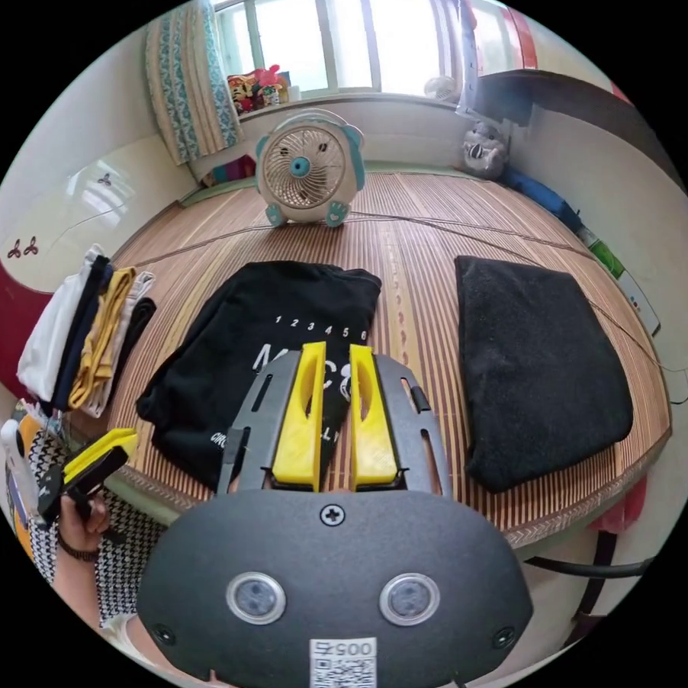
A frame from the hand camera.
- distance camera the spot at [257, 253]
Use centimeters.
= 52.0
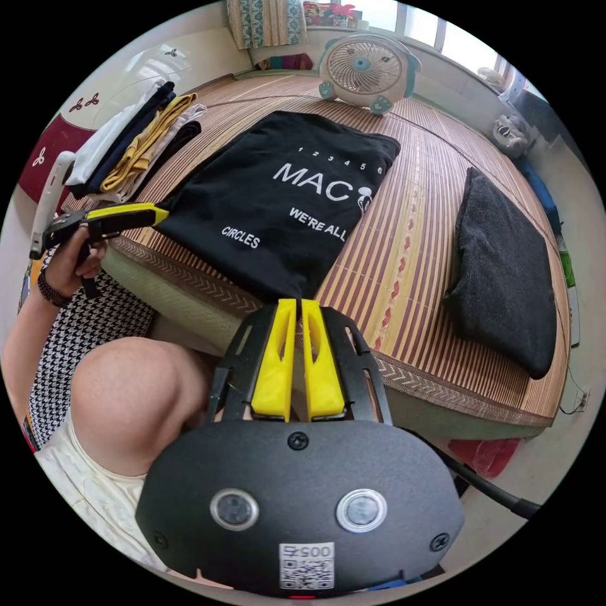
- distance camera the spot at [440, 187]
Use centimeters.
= 25.6
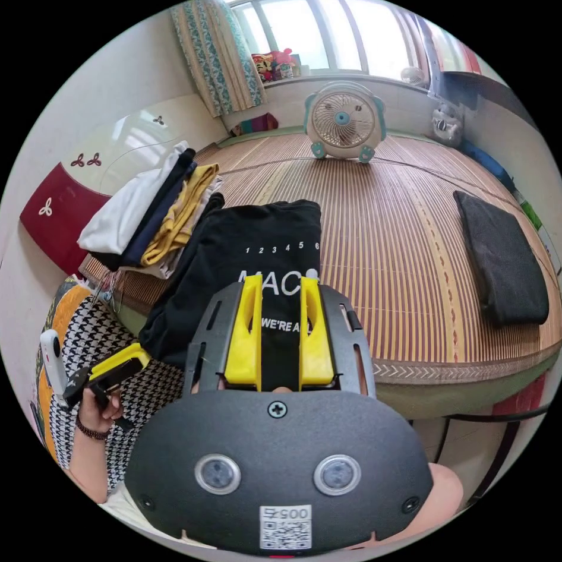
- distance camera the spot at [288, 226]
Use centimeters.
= 34.2
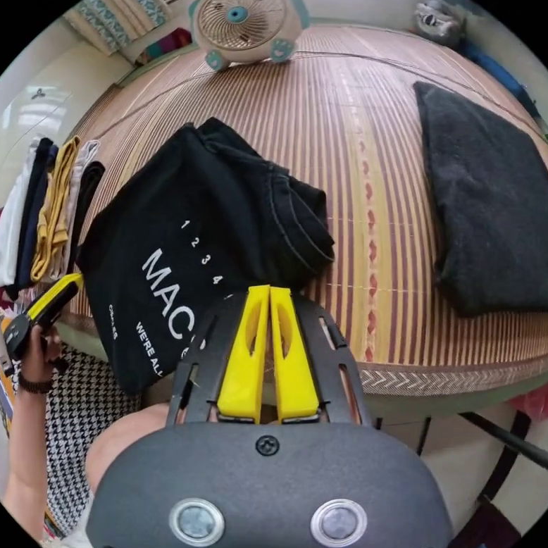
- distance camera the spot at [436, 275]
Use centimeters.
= 15.8
